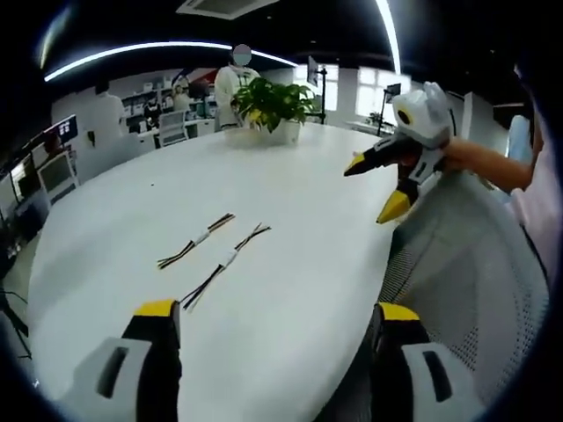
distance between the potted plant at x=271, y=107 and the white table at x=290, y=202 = 0.522 m.
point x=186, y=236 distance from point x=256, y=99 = 0.659 m.
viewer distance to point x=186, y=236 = 0.276 m.
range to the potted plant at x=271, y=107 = 0.671 m.
